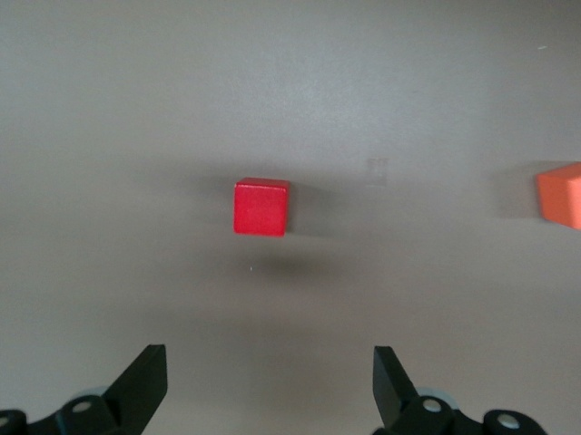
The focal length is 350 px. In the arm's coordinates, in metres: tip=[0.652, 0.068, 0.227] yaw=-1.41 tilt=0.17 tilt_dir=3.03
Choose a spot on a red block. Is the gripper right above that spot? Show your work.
Red block: at (260, 198)
Spot straight below the gripper: (293, 225)
Offset right in the picture ≈ -0.028 m
Offset up in the picture ≈ 0.038 m
Picture right, in the arm's axes = (cos(yaw), sin(yaw)) = (cos(-1.41), sin(-1.41)) = (0.160, -0.987)
Picture up, in the arm's axes = (-sin(yaw), cos(yaw)) = (0.987, 0.160)
Move = offset right × picture right + offset up × picture up = -0.028 × (0.160, -0.987) + 0.038 × (0.987, 0.160) = (0.033, 0.034) m
Goal = tip + move = (0.652, 0.068) + (0.033, 0.034) = (0.685, 0.102) m
Length of the move = √(0.033² + 0.034²) = 0.047 m
Lined up (within 0.02 m)? 0.047 ≥ 0.02, so no
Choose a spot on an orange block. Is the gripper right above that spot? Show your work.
Orange block: at (559, 185)
Spot straight below the gripper: (293, 225)
Offset right in the picture ≈ 0.256 m
Offset up in the picture ≈ 0.046 m
Picture right, in the arm's axes = (cos(yaw), sin(yaw)) = (cos(-1.41), sin(-1.41)) = (0.160, -0.987)
Picture up, in the arm's axes = (-sin(yaw), cos(yaw)) = (0.987, 0.160)
Move = offset right × picture right + offset up × picture up = 0.256 × (0.160, -0.987) + 0.046 × (0.987, 0.160) = (0.086, -0.245) m
Goal = tip + move = (0.652, 0.068) + (0.086, -0.245) = (0.738, -0.177) m
Length of the move = √(0.086² + (-0.245)²) = 0.260 m
Lined up (within 0.02 m)? 0.260 ≥ 0.02, so no
